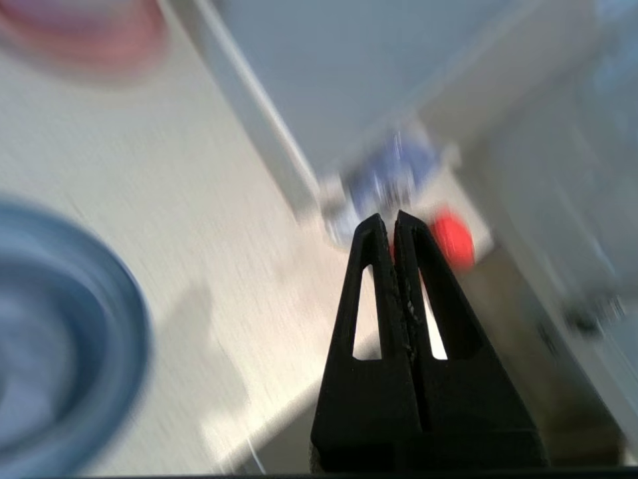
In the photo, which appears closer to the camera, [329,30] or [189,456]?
[189,456]

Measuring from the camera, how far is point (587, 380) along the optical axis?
84.9 cm

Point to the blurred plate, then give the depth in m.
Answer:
[121,313], 0.341 m

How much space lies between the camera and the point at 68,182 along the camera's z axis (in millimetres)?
393

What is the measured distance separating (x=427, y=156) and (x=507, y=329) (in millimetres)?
605

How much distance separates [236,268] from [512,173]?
809 mm

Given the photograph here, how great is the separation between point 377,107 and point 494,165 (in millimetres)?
683

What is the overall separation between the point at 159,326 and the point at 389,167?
0.984 feet

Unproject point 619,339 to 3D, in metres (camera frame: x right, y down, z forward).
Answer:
(0.704, 0.235, 0.941)

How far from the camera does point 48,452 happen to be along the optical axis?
27.6 centimetres

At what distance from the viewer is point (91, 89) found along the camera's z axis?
0.46 m

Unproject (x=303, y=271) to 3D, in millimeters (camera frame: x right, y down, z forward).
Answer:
(-18, 37, 495)

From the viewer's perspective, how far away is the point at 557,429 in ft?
3.00

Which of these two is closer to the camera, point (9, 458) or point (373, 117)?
point (9, 458)

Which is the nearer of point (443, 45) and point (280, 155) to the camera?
point (443, 45)

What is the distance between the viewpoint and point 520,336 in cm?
93.0

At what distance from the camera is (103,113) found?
1.485 feet

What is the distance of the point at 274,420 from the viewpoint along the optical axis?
386mm
